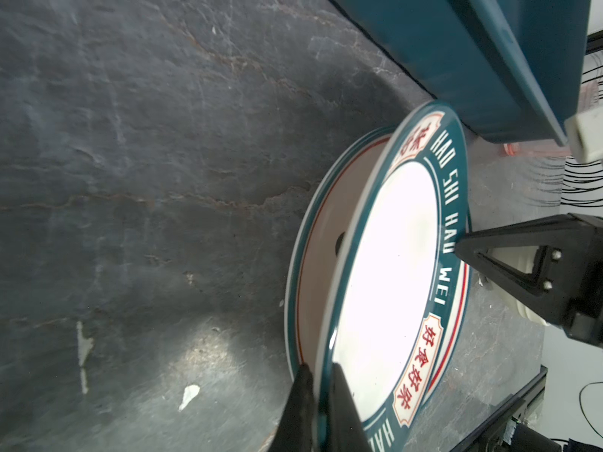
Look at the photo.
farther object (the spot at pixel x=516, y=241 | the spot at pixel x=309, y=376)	The spot at pixel x=516, y=241
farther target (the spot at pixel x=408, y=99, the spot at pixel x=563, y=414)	The spot at pixel x=563, y=414
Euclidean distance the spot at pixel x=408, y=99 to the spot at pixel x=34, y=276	23.0 cm
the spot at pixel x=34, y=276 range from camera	9.0 cm
